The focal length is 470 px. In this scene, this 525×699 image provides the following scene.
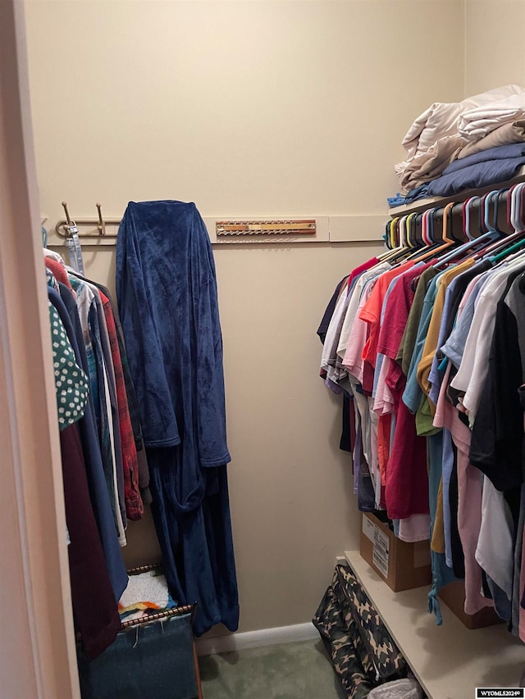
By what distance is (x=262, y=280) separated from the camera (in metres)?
1.83

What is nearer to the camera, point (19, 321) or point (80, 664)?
point (19, 321)

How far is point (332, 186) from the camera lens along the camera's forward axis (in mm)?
1838

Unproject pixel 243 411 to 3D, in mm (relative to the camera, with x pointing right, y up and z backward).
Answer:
(-77, -249, -1877)

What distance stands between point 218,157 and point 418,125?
2.32 feet

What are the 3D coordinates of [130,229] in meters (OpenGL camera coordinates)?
(-0.46, 0.41, -1.63)

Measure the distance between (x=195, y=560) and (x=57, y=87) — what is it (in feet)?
5.72

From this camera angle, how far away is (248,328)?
1845 millimetres

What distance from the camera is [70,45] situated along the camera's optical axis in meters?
1.61

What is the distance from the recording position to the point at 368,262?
167 cm

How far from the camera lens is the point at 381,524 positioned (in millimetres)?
1788

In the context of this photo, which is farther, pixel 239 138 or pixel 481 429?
pixel 239 138

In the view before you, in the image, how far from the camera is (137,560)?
1821 mm

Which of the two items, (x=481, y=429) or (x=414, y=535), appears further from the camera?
(x=414, y=535)

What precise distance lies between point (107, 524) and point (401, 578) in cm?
118

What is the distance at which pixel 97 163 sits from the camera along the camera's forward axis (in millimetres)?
1666

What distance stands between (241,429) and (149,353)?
517 mm

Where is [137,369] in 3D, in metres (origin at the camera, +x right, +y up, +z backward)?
(-0.43, -0.07, -1.63)

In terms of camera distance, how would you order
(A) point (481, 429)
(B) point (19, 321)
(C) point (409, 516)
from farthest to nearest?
(C) point (409, 516) > (A) point (481, 429) > (B) point (19, 321)

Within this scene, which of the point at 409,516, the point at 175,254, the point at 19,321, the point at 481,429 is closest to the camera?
the point at 19,321

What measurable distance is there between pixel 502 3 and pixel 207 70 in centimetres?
105

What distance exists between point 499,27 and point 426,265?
99 cm

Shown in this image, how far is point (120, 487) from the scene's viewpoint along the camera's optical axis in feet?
4.47
